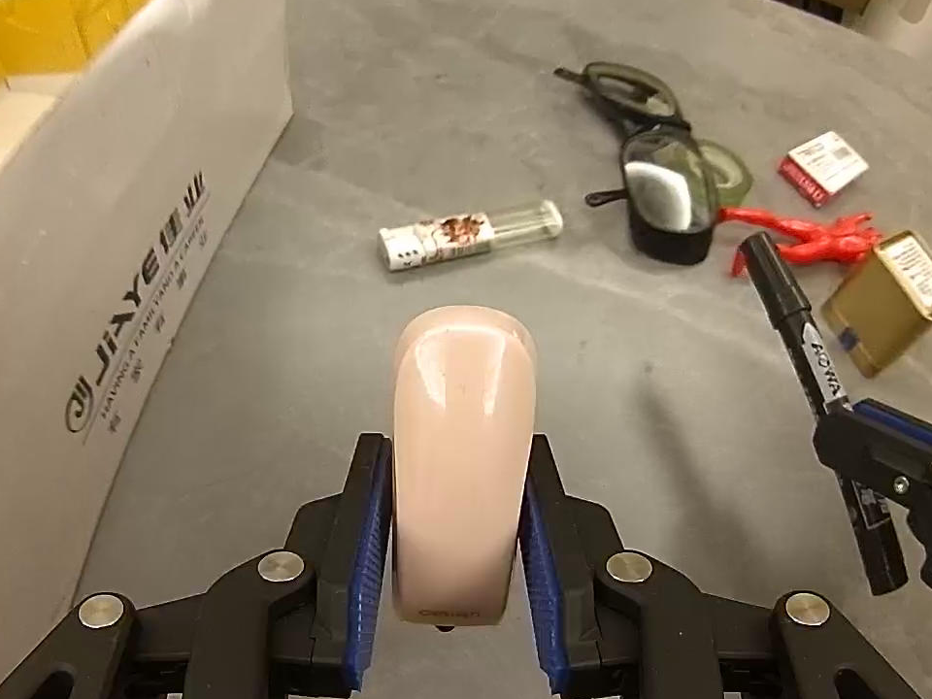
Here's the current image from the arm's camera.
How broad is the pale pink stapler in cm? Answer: From the image, the width of the pale pink stapler is estimated at 2.2 cm.
